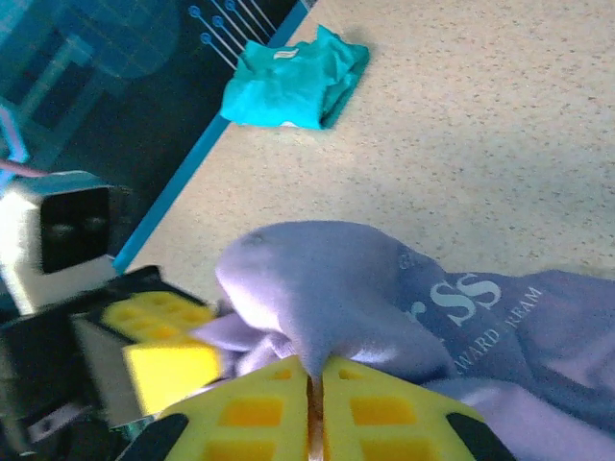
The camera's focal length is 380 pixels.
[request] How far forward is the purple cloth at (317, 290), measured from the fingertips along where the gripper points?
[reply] Roughly 0.7 inches.
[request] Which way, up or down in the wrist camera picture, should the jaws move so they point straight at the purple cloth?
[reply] Up.
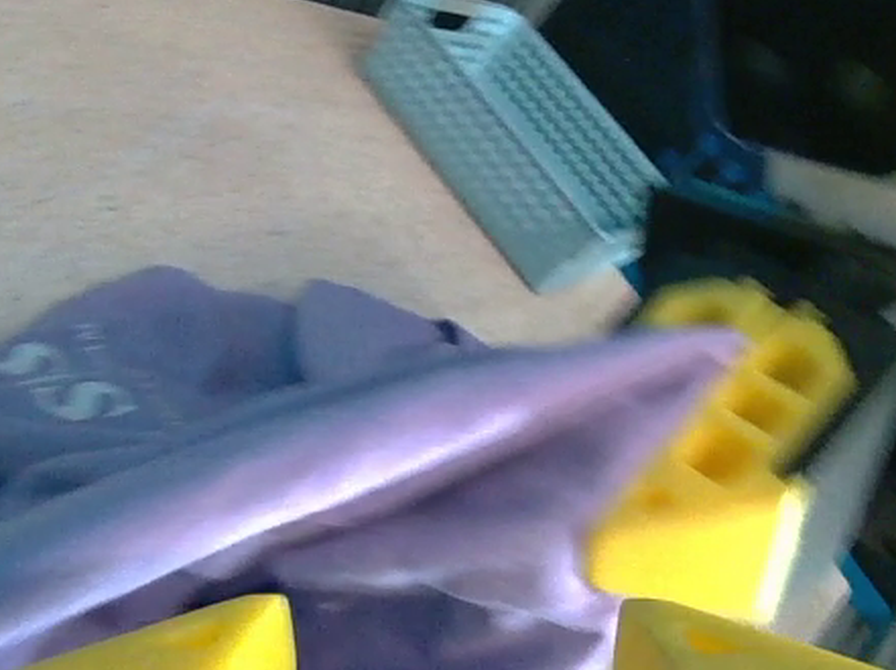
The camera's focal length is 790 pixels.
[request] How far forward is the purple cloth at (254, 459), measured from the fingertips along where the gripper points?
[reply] Roughly 1.6 inches.
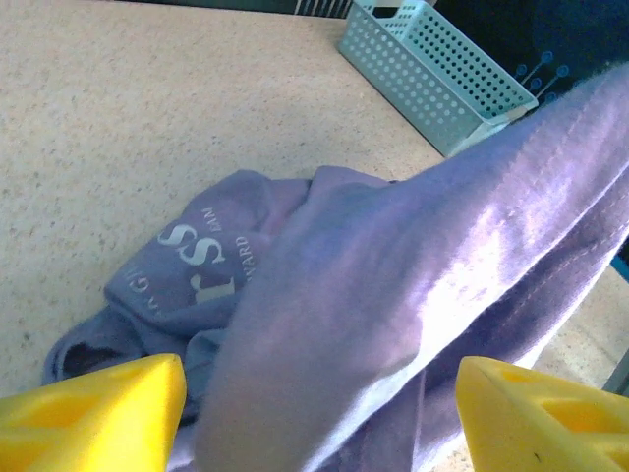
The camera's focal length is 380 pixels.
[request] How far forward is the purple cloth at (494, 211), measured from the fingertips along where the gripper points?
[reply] Roughly 0.7 inches.
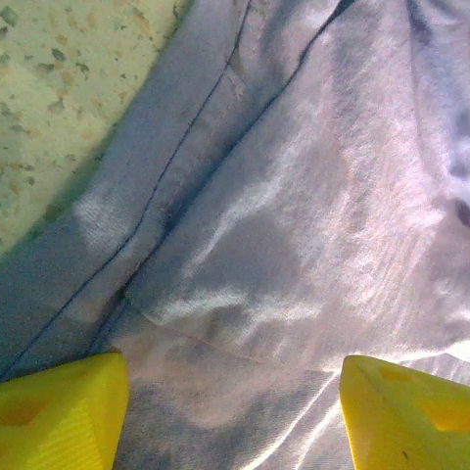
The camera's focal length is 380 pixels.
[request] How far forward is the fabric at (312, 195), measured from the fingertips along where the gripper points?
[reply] Roughly 1.9 inches.
